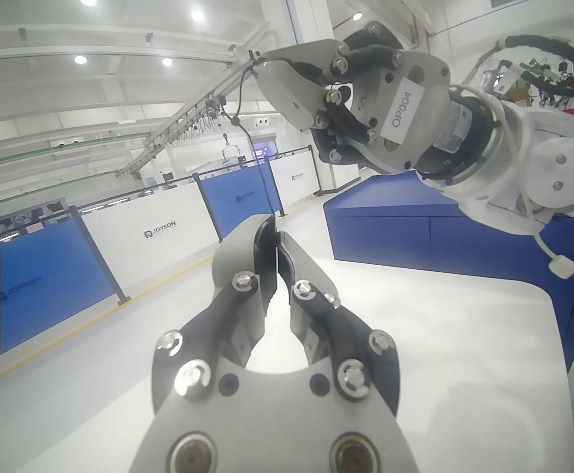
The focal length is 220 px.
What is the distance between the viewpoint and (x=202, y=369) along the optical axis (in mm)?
61

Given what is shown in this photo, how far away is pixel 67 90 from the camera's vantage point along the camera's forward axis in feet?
11.939

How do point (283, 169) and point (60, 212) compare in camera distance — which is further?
point (283, 169)

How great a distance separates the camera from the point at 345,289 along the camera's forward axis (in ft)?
1.728

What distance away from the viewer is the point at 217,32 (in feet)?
13.048

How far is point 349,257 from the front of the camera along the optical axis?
0.727m

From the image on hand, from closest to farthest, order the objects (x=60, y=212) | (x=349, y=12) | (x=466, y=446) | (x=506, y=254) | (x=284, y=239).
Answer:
1. (x=284, y=239)
2. (x=466, y=446)
3. (x=506, y=254)
4. (x=60, y=212)
5. (x=349, y=12)

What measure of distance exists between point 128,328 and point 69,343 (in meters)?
0.706

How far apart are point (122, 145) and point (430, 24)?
27.050 ft

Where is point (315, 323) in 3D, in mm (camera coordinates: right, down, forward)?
(13, 31, 77)

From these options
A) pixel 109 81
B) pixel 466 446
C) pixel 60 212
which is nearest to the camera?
pixel 466 446

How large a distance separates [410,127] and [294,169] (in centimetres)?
430.9

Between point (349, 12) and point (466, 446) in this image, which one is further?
point (349, 12)

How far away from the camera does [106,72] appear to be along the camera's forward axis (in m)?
3.800

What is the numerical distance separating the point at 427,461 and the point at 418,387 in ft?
0.290

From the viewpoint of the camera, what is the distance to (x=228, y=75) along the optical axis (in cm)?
425.7

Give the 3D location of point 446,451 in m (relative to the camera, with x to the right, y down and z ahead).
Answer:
(0.182, 0.234, 0.205)

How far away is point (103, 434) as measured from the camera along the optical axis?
0.324 meters

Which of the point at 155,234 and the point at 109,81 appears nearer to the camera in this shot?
the point at 155,234

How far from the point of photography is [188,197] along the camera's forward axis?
2962mm

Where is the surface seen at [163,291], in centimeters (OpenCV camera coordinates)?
(-137.7, 66.5, 253.0)

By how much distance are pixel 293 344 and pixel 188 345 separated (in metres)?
0.393

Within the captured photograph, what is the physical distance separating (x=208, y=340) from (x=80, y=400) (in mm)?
2069
